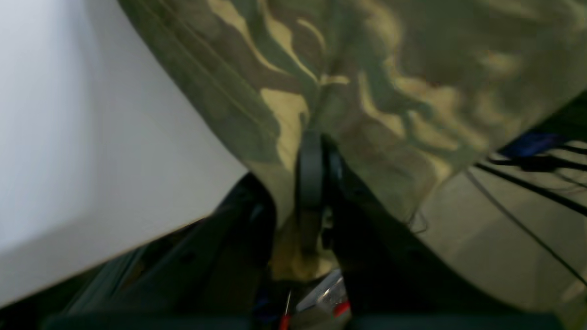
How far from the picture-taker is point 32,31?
14.7 centimetres

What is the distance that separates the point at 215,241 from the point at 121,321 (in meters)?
0.03

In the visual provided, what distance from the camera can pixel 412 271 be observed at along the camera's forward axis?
0.185ft

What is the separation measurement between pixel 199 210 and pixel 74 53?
115 mm

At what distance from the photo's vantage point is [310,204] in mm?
98

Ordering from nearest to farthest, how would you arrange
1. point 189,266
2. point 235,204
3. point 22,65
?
point 189,266 < point 235,204 < point 22,65

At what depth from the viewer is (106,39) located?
0.494 ft

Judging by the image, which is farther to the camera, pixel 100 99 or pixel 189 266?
pixel 100 99

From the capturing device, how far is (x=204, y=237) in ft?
0.23

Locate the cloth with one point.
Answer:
[353, 70]

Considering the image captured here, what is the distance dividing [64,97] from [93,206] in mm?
72

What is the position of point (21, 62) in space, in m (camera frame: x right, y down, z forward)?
(-0.150, -0.056, 0.152)

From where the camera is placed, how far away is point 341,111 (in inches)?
6.64

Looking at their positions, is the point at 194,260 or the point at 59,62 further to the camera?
the point at 59,62

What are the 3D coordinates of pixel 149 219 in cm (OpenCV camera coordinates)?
(-10.0, 3.8, 19.0)

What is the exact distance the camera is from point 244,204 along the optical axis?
0.274 ft

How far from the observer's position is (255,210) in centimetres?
8.5

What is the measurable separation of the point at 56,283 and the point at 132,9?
0.21 metres
